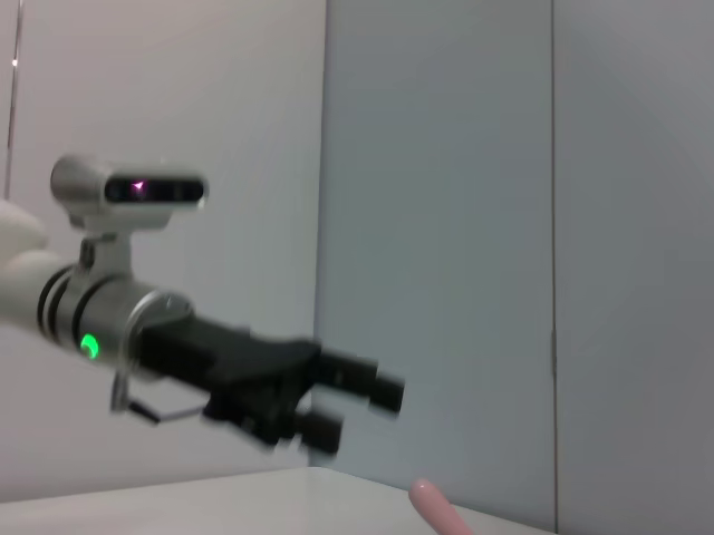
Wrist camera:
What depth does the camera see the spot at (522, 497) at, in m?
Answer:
roughly 0.693m
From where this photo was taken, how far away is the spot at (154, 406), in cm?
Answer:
roughly 81.0cm
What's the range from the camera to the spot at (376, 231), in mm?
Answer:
roughly 890mm
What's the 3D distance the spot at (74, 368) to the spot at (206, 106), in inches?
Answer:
roughly 14.2in
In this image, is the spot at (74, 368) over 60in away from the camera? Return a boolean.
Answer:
false
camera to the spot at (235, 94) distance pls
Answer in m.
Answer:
roughly 0.902m
